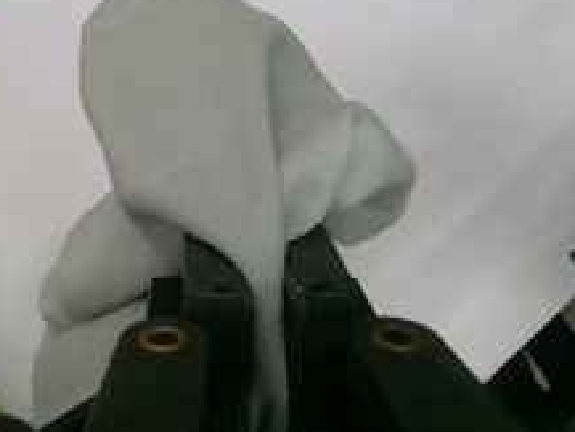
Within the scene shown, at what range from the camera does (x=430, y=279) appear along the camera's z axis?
0.47 m

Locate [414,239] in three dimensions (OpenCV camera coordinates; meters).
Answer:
(0.096, 0.019, 0.470)

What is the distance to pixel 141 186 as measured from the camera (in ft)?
0.33

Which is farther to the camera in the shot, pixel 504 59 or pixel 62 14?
pixel 504 59

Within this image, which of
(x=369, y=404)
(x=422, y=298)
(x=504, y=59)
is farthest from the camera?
(x=504, y=59)

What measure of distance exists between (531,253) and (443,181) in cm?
8.7

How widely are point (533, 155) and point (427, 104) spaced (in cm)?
9.4

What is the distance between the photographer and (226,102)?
106 mm

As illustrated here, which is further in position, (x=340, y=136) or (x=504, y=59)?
(x=504, y=59)

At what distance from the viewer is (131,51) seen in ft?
0.41

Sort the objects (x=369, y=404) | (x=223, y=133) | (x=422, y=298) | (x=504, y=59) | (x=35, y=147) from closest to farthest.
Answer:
1. (x=369, y=404)
2. (x=223, y=133)
3. (x=35, y=147)
4. (x=422, y=298)
5. (x=504, y=59)

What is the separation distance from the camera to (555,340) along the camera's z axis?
2.192 ft

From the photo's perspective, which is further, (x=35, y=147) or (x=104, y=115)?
(x=35, y=147)

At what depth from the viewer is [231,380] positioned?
0.09 m

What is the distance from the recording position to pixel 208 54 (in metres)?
0.12

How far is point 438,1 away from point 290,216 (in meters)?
0.45

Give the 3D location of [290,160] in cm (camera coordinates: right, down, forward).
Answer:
(0.0, -1.0, 10.6)

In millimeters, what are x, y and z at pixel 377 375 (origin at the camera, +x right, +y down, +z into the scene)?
(10, 18, 69)

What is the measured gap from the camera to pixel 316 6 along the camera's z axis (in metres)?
0.48

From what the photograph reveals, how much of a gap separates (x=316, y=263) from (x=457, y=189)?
0.41 m

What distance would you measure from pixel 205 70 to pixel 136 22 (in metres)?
0.03

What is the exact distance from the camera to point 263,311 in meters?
0.09

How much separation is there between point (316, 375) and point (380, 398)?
20 mm
